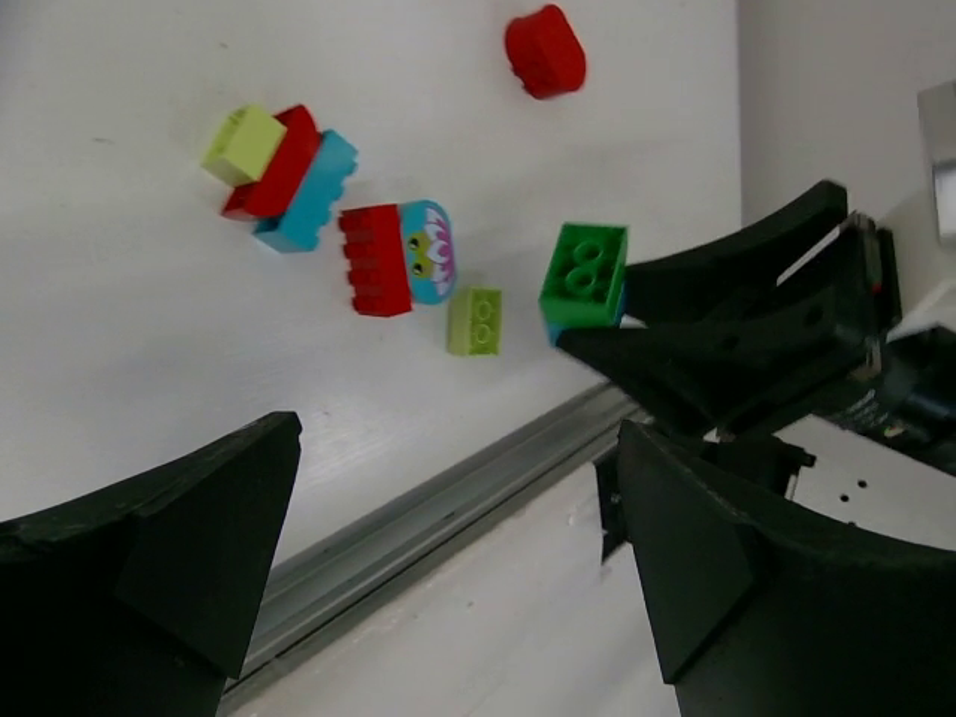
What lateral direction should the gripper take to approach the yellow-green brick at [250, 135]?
left
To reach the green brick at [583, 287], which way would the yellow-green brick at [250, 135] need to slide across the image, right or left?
right
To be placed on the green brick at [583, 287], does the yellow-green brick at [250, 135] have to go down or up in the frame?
down
